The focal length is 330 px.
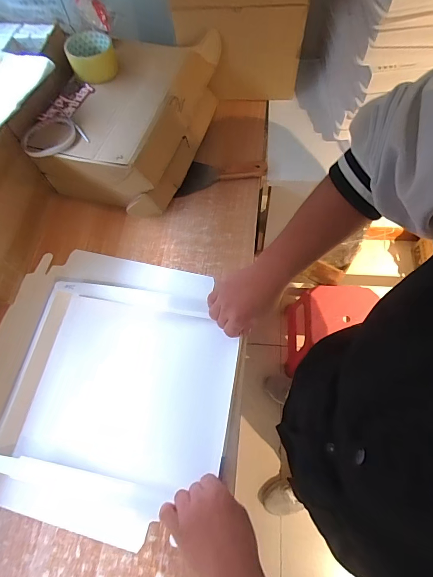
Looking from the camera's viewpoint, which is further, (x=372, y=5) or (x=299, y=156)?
(x=299, y=156)

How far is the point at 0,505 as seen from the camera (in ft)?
1.469

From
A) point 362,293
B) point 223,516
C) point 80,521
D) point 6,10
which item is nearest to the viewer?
point 223,516

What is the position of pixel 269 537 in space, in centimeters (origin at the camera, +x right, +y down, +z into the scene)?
(17.4, 82.5, 108.6)

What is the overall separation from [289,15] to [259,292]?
52.9cm

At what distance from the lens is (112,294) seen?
534 millimetres

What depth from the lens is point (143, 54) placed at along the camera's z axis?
2.063ft

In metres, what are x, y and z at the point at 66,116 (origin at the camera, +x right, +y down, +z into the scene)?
(-0.255, -0.293, 0.558)

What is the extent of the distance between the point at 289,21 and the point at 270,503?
1.291 m

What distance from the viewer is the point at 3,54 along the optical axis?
1.737 ft

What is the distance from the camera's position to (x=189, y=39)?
628 millimetres

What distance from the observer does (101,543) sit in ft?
1.397

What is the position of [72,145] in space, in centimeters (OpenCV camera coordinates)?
(-23.4, -23.3, 53.4)

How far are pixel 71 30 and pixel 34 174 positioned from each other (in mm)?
279

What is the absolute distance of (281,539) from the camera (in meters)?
1.117

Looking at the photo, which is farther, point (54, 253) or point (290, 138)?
point (290, 138)

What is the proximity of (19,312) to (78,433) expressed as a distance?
230 millimetres

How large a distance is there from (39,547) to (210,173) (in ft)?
2.110

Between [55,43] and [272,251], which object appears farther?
[55,43]

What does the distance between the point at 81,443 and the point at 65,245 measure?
0.337 m

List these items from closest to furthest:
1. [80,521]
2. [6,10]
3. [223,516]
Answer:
[223,516], [80,521], [6,10]

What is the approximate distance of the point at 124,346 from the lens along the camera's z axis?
52.6 centimetres

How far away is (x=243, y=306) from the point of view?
432 mm
